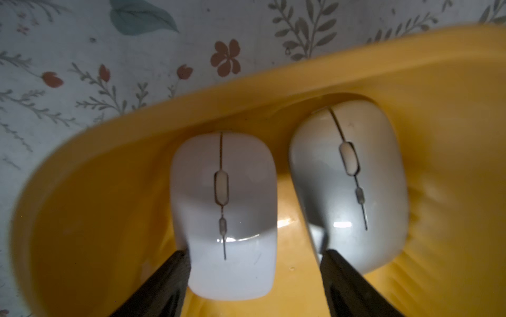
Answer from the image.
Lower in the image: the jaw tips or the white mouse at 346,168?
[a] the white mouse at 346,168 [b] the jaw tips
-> b
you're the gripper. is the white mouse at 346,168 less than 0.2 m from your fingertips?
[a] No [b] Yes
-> b
